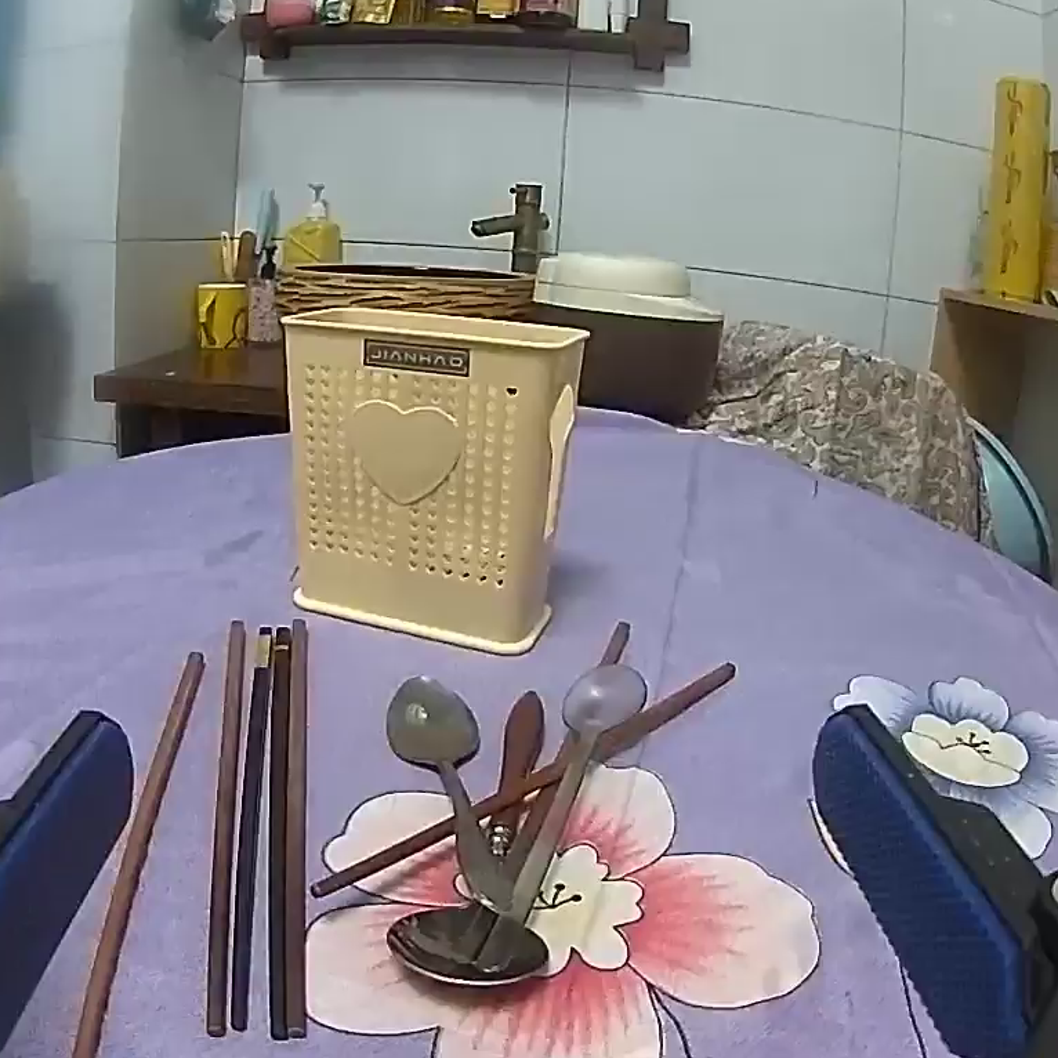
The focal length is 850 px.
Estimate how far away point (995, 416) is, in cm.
134.7
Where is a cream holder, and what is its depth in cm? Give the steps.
Location: (435, 477)
Edge pixels: (293, 460), (560, 493)
Size in pixels = √((560 − 293)² + (493 − 460)²) = 269 px
Real size ≈ 13.6 cm
Depth = focal length × real size / size in pixels = 850 × 13.6 / 269 = 43.0 cm
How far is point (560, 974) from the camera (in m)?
0.221
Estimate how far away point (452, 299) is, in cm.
105.7
